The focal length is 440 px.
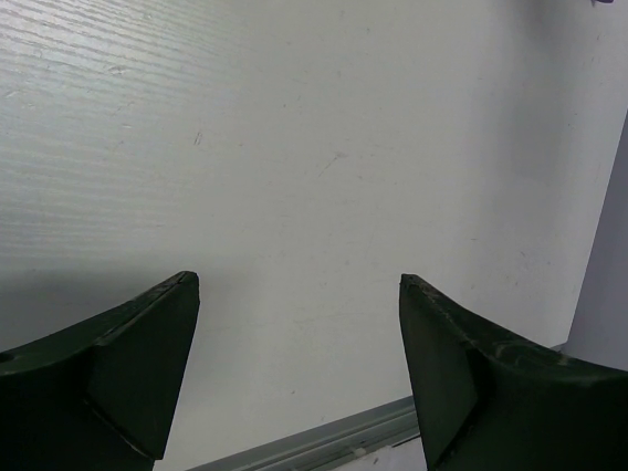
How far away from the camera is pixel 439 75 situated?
13.34 inches

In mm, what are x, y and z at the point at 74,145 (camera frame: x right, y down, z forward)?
(-106, -40, 191)

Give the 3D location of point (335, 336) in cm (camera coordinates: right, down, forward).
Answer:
(1.6, 7.7, 32.9)

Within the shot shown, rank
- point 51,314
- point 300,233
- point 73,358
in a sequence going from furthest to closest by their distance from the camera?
point 300,233 > point 51,314 > point 73,358

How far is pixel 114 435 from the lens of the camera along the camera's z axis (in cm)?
8.8

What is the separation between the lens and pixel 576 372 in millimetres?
66

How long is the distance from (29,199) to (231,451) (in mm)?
203

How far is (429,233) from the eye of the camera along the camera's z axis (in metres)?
0.377

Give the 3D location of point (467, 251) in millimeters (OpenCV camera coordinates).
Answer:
(149, 16, 423)

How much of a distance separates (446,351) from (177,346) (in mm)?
77

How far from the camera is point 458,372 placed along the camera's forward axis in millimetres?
88

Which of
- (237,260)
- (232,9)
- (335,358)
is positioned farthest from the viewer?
(335,358)

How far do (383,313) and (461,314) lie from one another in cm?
26.2

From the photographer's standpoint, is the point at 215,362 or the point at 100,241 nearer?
the point at 100,241

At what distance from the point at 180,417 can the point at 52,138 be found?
0.170 m

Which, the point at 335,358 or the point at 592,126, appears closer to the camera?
the point at 335,358

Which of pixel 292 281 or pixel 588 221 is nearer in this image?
pixel 292 281

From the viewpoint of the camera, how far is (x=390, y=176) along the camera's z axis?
32.9 centimetres

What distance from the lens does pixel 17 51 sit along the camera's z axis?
17.1cm

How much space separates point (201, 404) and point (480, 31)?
357 mm

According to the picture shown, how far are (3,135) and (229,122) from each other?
0.103 meters

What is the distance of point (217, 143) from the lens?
234mm

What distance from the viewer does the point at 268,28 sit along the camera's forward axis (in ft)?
0.781
